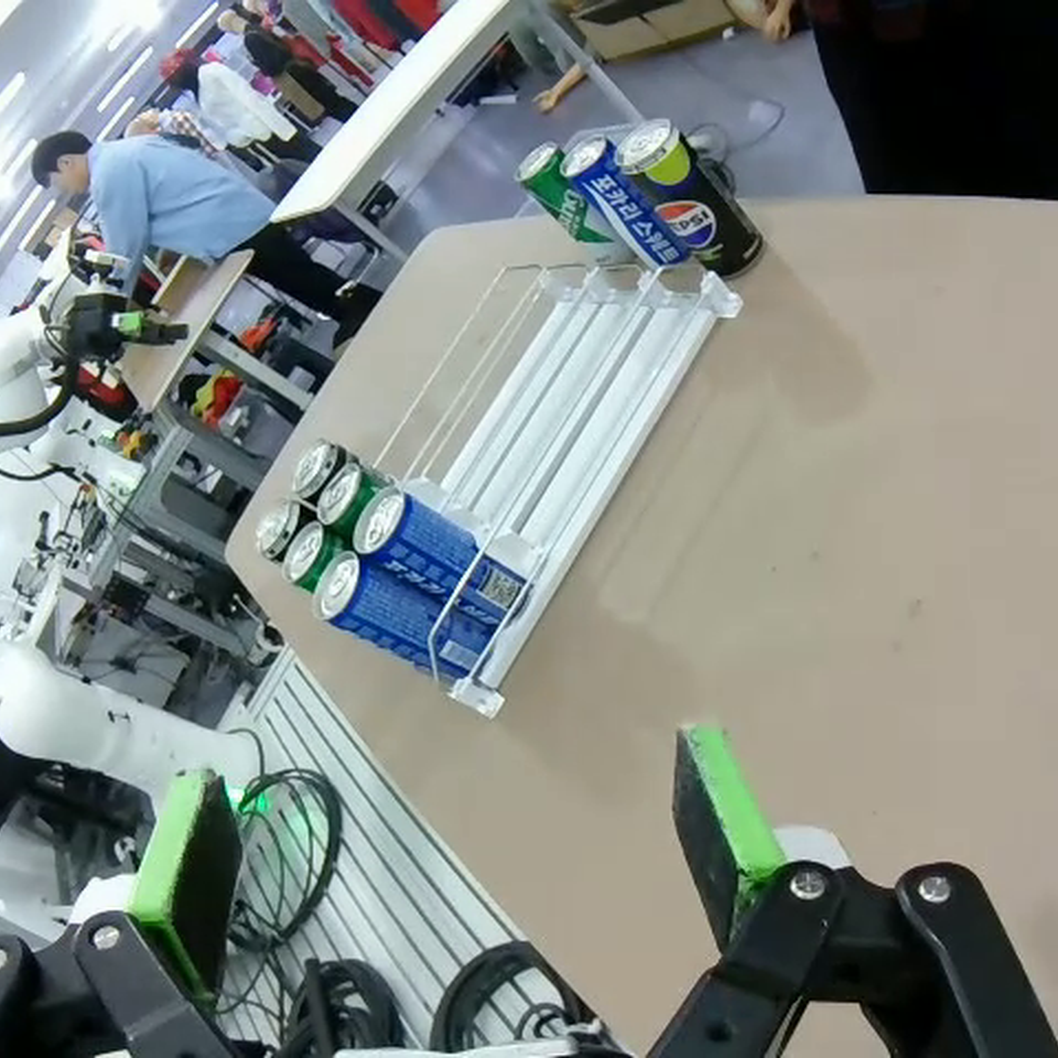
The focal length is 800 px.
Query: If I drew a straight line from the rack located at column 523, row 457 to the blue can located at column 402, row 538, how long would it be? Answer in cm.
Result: That's roughly 20.5 cm.
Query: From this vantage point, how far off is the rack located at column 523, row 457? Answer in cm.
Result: Close to 70.2 cm.
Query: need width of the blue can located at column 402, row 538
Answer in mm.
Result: About 51 mm.
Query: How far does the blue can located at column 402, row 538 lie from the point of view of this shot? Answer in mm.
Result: I'd say 529 mm.
